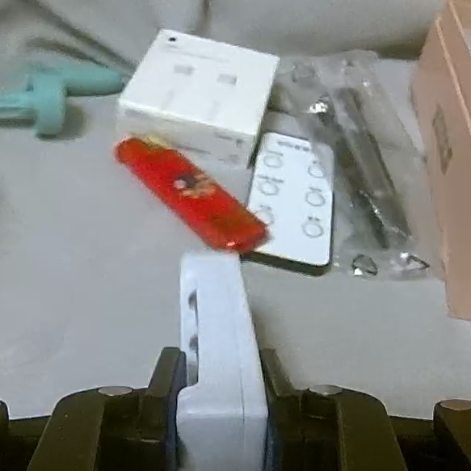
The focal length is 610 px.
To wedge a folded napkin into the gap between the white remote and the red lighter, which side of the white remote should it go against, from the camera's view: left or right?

left

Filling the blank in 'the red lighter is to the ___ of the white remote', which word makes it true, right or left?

left

